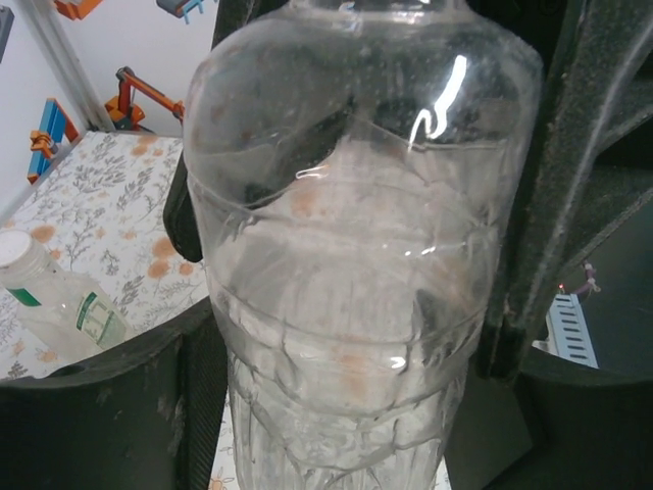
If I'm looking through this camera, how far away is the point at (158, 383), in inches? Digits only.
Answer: 3.2
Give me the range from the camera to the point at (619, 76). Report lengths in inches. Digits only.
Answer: 2.2
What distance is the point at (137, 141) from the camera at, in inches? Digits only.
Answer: 29.5
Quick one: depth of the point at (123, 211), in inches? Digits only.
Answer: 24.7
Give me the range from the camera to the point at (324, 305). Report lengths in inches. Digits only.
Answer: 2.7
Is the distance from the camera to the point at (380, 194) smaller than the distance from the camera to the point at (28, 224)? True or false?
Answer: true
